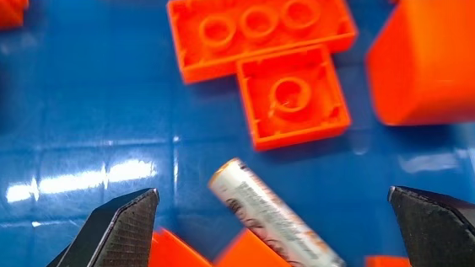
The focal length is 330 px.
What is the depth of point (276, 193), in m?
0.12
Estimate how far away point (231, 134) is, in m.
0.13
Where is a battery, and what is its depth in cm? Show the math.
Location: (238, 187)
Endpoints: (262, 240), (291, 210)
Size in pixels = sqrt((291 - 262)**2 + (240 - 210)**2) = 42 px
Actual size ~ 1.4 cm
Distance = focal length * actual size / size in pixels = 330 * 1.4 / 42 = 11.0 cm
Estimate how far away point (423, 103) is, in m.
0.10
